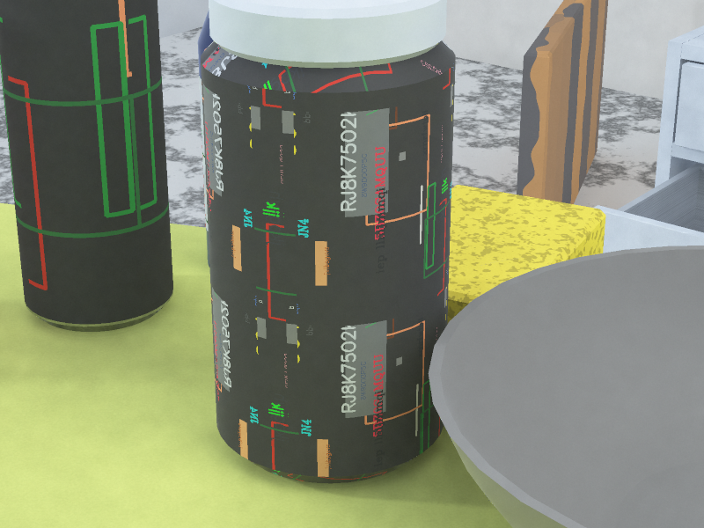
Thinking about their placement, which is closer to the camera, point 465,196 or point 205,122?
point 205,122

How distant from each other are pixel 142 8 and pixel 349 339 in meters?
0.145

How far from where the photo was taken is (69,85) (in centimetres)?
45.1

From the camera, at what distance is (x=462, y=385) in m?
0.374

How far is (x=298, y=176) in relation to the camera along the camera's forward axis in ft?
1.178

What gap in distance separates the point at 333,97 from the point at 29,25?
14.0cm

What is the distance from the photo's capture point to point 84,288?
47.9 cm

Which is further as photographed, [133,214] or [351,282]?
[133,214]

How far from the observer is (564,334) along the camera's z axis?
41.7cm

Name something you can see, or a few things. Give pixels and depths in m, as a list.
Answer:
- jar (327, 229): 0.364 m

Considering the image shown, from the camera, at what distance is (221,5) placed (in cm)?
35.8

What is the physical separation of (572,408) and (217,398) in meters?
0.103

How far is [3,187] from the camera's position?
2.718 metres

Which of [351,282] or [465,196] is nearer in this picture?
[351,282]

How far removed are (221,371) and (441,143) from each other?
9.2 cm

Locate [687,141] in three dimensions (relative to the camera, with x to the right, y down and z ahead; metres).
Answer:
(0.363, -0.133, 1.524)

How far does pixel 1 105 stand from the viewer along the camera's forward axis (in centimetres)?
319.8

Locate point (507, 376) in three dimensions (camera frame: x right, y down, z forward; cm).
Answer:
(4.4, 3.2, 39.7)
